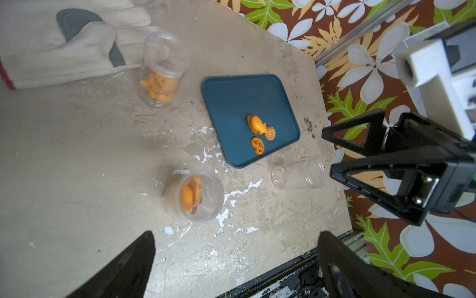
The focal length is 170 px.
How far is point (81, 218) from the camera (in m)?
0.239
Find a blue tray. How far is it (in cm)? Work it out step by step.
Pixel: (237, 97)
Endpoints: (238, 76), (266, 155)
Span in the image = √((266 − 238)² + (155 − 76)²) = 84 px
Physical span ≈ 22.2 cm
Depth = focal length × physical span ÷ span in the image = 170 × 22.2 ÷ 84 = 44.9 cm
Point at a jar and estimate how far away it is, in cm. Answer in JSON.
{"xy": [166, 62], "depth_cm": 24.1}
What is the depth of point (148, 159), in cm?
30.2
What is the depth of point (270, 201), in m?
0.438
